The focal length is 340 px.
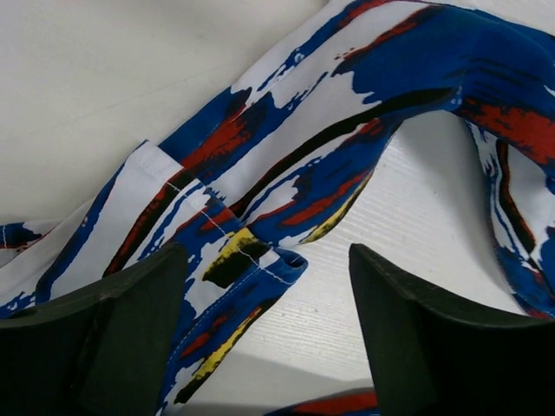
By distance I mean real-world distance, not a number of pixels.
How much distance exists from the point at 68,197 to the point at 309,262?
0.176m

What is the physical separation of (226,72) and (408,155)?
0.479 feet

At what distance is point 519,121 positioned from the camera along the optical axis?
0.193m

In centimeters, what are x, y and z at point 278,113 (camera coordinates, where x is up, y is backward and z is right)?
(6.5, -22.0, -0.1)

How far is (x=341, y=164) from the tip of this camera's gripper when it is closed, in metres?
0.072

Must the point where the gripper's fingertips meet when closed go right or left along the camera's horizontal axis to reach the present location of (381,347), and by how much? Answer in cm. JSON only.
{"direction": "right", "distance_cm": 3.7}

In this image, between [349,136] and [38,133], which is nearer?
[349,136]

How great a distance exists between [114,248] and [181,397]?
13.9 centimetres

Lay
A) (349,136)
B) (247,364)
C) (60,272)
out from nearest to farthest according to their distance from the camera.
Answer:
(349,136)
(60,272)
(247,364)

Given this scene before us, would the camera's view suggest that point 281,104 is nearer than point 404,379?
No

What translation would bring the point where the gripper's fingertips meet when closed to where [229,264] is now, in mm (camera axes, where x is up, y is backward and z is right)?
(-19, -82, -29)

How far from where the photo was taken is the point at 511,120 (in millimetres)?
195

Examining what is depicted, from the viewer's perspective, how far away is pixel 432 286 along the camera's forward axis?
0.094 meters

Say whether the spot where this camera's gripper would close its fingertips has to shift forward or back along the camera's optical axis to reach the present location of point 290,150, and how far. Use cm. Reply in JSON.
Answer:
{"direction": "forward", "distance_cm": 5.9}

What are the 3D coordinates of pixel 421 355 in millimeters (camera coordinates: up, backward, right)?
(-31, -74, 31)

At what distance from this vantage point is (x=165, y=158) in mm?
217

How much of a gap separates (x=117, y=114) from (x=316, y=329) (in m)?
0.218

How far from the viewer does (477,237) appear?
0.281 metres

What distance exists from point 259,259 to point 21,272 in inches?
6.15

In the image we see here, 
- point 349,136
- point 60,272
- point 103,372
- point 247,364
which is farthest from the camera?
point 247,364

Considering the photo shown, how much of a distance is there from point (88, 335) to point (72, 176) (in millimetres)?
188

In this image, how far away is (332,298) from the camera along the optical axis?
0.896 ft

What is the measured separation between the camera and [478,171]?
26.9cm

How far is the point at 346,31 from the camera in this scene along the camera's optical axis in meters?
0.197

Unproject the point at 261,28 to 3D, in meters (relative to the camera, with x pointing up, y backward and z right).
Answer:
(0.122, -0.223, -0.012)

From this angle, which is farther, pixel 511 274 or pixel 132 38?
pixel 511 274

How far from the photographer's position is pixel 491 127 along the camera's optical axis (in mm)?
204
